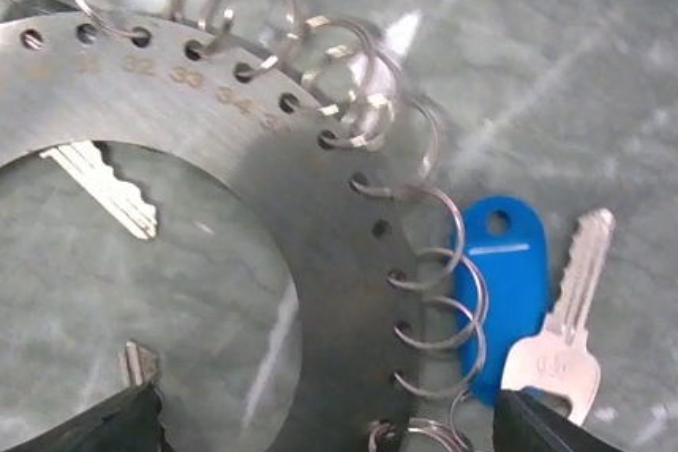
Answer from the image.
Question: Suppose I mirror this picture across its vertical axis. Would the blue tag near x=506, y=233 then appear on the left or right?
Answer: left

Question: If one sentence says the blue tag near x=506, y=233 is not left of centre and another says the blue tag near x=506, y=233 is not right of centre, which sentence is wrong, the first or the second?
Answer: the second

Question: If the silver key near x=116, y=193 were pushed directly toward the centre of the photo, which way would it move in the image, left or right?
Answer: right

